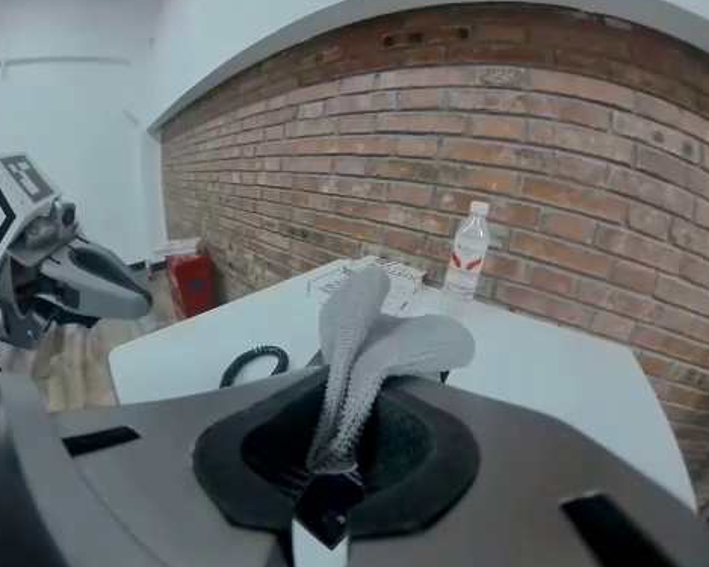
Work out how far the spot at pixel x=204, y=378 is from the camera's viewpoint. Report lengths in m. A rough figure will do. 0.25 m
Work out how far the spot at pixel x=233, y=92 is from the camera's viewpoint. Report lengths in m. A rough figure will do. 0.77 m
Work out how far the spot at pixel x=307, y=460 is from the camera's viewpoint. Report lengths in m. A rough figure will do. 0.08 m
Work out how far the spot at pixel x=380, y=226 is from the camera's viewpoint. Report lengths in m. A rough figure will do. 0.60 m
